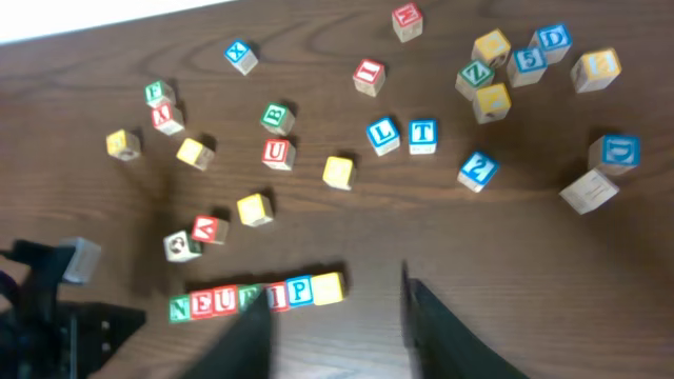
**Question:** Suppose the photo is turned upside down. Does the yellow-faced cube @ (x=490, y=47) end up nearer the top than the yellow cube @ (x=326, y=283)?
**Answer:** no

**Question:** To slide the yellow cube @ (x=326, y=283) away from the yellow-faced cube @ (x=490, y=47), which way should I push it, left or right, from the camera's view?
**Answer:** left

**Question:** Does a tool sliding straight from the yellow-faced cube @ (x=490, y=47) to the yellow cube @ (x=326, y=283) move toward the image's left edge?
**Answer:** yes

